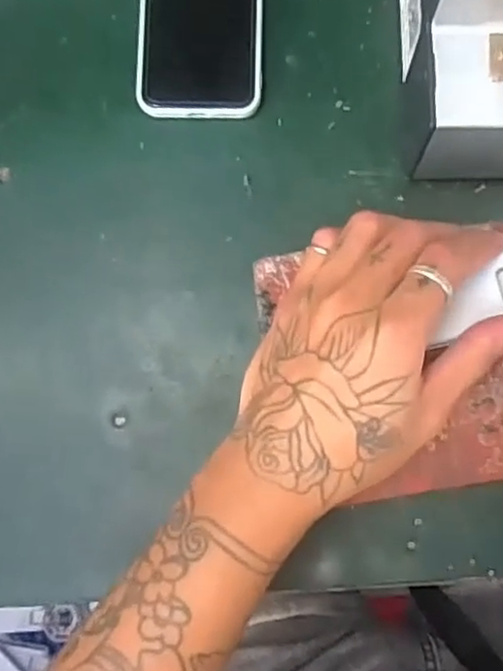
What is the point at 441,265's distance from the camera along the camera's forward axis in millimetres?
284

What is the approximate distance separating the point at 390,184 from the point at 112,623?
27.0 centimetres

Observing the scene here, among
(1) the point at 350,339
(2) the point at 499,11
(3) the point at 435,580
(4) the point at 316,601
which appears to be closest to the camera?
(1) the point at 350,339

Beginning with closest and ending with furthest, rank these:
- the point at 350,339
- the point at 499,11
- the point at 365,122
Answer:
the point at 350,339 → the point at 499,11 → the point at 365,122

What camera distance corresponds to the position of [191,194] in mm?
399

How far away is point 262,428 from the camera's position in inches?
11.88

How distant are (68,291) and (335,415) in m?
0.195

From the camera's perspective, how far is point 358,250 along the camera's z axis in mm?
304

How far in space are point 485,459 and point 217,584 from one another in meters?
0.142

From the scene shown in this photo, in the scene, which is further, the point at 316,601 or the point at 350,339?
the point at 316,601

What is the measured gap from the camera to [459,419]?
0.336 m

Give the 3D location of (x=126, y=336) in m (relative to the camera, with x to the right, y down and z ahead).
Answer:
(-0.071, -0.001, 0.397)

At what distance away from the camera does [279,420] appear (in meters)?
0.295

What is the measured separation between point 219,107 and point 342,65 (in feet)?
0.265

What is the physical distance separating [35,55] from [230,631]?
0.345m

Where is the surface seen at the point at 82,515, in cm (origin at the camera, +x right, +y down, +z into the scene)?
(-9.2, 9.7, 38.9)

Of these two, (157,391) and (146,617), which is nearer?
(146,617)

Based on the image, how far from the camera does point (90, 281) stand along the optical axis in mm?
403

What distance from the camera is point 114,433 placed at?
391 mm

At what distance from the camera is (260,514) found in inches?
11.61

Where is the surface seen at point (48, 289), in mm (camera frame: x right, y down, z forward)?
(-117, -28, 404)

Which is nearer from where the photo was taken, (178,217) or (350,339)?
(350,339)

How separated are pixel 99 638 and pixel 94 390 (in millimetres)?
134
